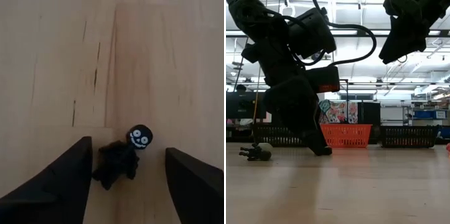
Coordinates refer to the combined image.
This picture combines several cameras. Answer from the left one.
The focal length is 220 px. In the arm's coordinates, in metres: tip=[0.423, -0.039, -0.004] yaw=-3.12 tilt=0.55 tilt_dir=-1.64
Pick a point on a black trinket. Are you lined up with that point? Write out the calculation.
Black trinket: at (123, 159)
Going straight down, the gripper lands at: (134, 158)
Offset right in the picture: about -0.007 m
Offset up in the picture: about -0.001 m
Picture right, in the arm's axes = (cos(yaw), sin(yaw)) = (cos(-3.12), sin(-3.12)) = (-1.000, -0.022)
Picture up, in the arm's axes = (-sin(yaw), cos(yaw)) = (0.022, -1.000)
Move = offset right * picture right + offset up * picture up = -0.007 * (-1.000, -0.022) + (-0.001) * (0.022, -1.000) = (0.007, 0.001) m
Target = tip + move = (0.423, -0.039) + (0.007, 0.001) = (0.430, -0.038) m
Distance to move = sqrt(0.007^2 + 0.001^2) = 0.007 m
Lined up (within 0.02 m)? 0.007 < 0.02, so yes
